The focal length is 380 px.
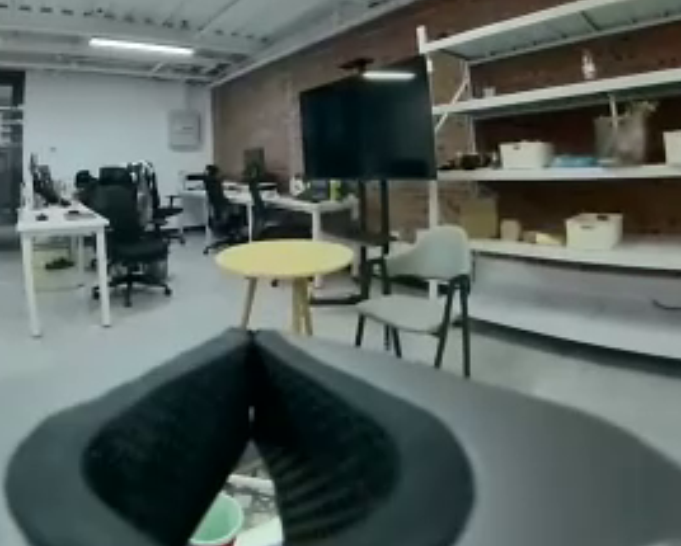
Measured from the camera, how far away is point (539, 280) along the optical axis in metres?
2.786

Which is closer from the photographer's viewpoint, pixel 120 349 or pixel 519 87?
pixel 120 349

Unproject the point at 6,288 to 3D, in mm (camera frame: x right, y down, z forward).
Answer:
(-3065, 374, 2879)

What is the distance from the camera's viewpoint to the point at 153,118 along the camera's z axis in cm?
491.6

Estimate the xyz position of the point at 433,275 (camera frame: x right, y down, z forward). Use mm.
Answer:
(465, 21, 2015)

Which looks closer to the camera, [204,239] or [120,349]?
[120,349]

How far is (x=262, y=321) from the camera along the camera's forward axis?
283.3cm

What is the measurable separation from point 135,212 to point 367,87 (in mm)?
2369

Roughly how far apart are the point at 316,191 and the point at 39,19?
3.553 metres

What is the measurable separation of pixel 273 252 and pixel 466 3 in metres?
2.504

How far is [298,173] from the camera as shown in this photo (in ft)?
14.574

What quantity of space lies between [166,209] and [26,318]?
9.039 ft

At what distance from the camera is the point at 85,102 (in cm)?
418.2

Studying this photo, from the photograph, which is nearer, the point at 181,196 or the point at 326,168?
the point at 326,168

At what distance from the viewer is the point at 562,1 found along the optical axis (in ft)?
6.781

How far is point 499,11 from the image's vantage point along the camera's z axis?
2.390m

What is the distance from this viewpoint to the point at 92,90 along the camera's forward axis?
4.207 m

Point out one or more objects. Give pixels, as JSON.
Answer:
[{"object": "red cup", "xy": [217, 526]}]
